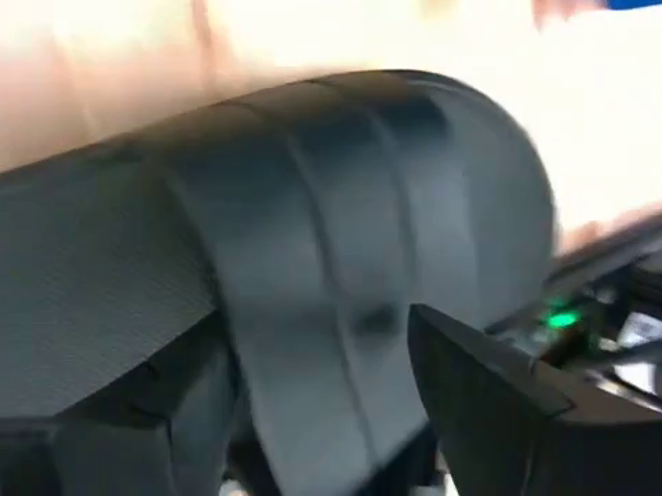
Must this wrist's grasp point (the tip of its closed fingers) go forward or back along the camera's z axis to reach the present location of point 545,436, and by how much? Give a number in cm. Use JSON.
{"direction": "back", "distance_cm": 4.7}

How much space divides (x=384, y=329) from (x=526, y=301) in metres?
0.079

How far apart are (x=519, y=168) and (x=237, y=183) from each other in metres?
0.100

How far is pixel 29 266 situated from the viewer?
0.095m

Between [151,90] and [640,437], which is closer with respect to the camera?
[640,437]

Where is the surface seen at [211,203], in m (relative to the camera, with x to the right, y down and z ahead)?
(-0.025, -0.009, 0.092)

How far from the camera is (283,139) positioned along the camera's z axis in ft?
0.328

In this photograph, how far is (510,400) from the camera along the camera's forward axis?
7.0 cm

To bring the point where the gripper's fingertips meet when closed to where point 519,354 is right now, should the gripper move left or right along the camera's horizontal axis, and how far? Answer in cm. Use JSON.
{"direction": "right", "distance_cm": 3.2}

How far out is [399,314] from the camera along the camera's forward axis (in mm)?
116

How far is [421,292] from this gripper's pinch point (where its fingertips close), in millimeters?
25

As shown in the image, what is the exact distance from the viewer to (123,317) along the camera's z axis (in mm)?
101

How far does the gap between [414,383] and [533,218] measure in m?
0.076

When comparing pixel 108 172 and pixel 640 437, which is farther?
pixel 108 172

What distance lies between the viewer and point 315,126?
10.4 cm

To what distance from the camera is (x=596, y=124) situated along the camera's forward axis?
215mm

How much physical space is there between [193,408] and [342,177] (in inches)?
2.36

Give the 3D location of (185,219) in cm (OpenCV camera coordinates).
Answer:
(-3.1, -0.6, 9.2)

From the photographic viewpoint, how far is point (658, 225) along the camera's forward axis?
0.257 m

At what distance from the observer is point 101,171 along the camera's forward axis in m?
0.098

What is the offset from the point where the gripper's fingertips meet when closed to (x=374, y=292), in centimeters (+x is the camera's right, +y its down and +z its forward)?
(0.9, -0.7, 0.2)

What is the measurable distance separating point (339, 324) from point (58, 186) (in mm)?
72

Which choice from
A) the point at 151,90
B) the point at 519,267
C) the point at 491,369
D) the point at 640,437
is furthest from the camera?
the point at 519,267

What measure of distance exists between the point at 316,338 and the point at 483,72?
0.128 m

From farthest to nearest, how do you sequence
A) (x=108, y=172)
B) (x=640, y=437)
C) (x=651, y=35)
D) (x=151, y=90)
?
(x=651, y=35)
(x=151, y=90)
(x=108, y=172)
(x=640, y=437)

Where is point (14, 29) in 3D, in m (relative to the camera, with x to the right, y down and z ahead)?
(-0.077, -0.053, 0.102)
